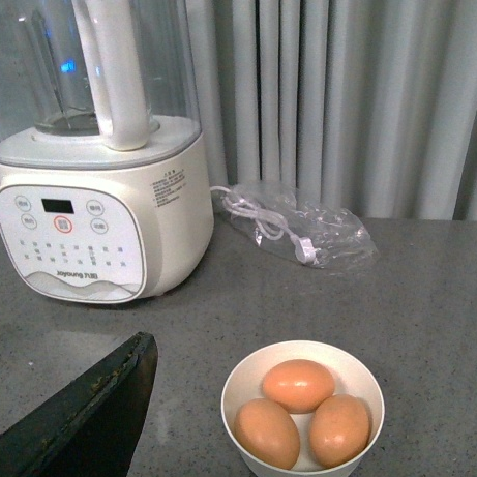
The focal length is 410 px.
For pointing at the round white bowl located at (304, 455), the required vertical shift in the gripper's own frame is down.
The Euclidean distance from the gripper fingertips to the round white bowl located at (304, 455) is 23.8 centimetres.
